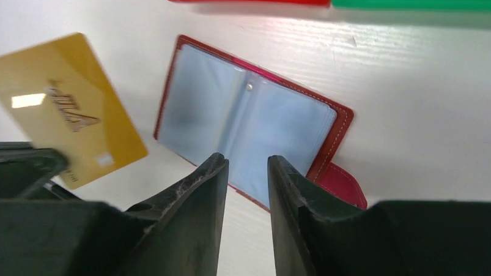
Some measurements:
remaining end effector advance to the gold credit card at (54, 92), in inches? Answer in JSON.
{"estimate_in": 1.1}

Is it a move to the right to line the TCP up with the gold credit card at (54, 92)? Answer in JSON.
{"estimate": false}

